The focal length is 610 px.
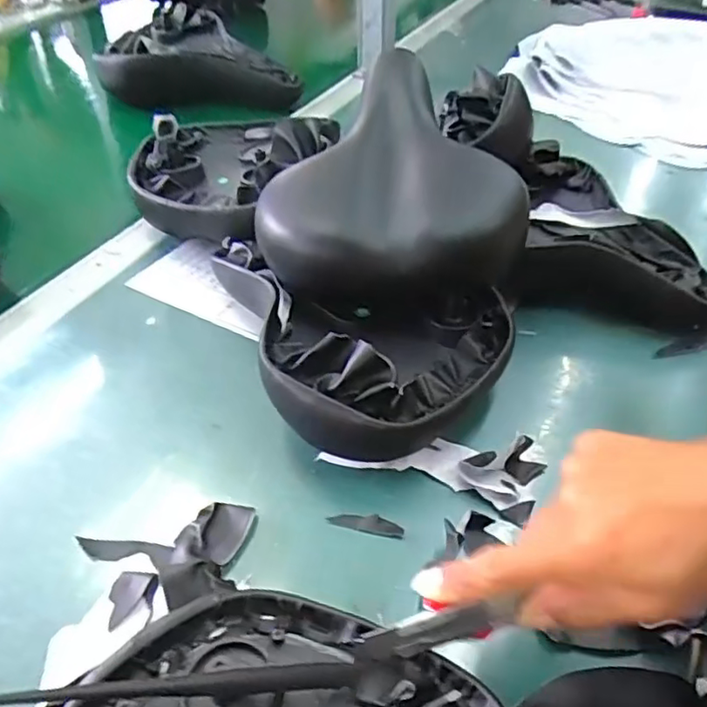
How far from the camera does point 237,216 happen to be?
1.717ft

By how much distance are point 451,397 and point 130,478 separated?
21.2 centimetres

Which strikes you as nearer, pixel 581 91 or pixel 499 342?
pixel 499 342

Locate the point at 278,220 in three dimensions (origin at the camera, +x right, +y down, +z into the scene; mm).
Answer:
(-48, -86, 424)

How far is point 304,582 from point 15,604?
0.508 ft

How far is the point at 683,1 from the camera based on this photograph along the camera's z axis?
1.506 meters

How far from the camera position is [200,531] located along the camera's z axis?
35.1 centimetres

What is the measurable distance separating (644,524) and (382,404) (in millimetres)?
183

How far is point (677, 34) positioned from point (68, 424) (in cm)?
104.4

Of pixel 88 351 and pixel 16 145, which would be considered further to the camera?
pixel 16 145

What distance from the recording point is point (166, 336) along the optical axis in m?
0.498

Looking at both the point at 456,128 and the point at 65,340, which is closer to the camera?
the point at 65,340

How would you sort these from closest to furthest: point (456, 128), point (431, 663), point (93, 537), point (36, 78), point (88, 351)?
point (431, 663)
point (93, 537)
point (88, 351)
point (456, 128)
point (36, 78)

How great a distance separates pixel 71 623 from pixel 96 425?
0.472 feet

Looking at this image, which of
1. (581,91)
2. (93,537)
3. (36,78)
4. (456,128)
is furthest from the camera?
(36,78)

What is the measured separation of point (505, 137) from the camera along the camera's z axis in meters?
0.528

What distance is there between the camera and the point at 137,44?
791mm

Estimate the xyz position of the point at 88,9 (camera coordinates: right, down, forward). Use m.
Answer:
(-0.439, -0.570, 1.129)

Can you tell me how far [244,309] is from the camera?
509mm

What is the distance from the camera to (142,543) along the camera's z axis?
35.3 cm

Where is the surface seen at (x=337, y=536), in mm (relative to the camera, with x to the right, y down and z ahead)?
(-8, 112, 357)

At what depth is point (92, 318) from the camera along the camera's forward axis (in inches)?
20.06

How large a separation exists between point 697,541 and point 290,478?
0.812 ft
